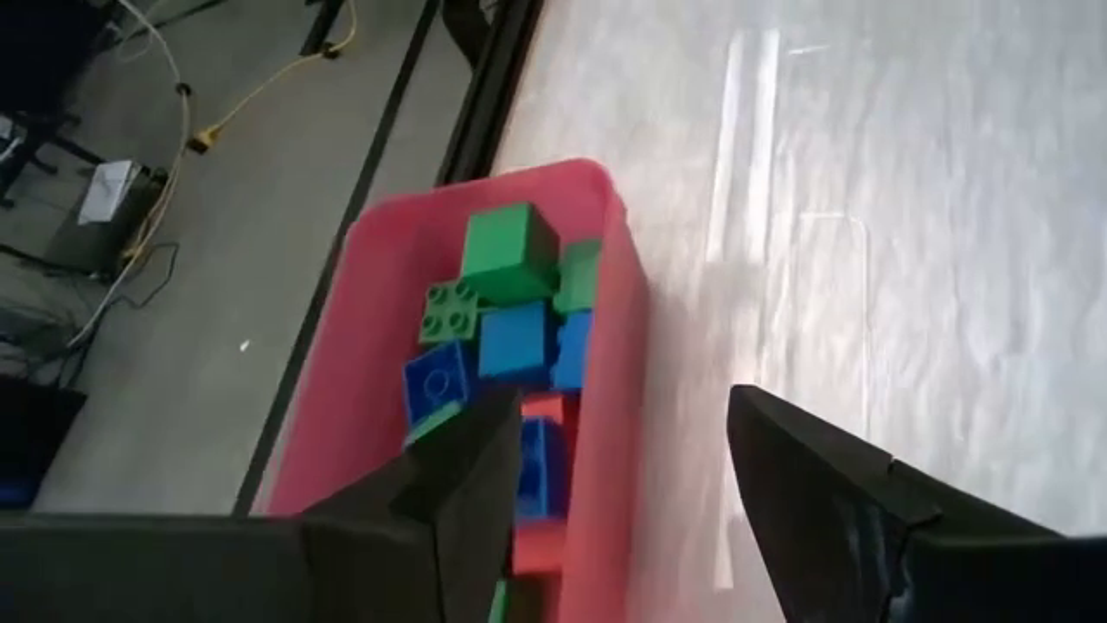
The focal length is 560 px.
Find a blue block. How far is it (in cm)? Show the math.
Position in the image: (543, 476)
Opposite edges: (542, 419), (542, 518)
Size in pixels = 518 - 419 = 99 px
Real size: about 3.3 cm
Depth = focal length * real size / size in pixels = 560 * 3.3 / 99 = 18.7 cm
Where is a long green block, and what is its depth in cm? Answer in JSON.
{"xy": [575, 300], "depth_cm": 23.1}
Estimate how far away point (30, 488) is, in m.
1.92
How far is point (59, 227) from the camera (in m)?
2.44
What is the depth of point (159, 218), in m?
2.38
